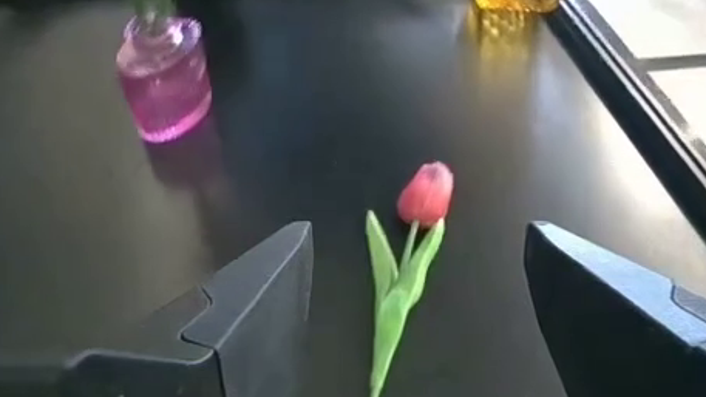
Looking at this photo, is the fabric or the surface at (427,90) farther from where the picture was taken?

No fabric visible.

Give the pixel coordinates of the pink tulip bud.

(427,192)

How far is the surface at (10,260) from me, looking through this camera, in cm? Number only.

31.8

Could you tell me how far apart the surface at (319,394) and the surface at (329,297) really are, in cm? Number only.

5.7

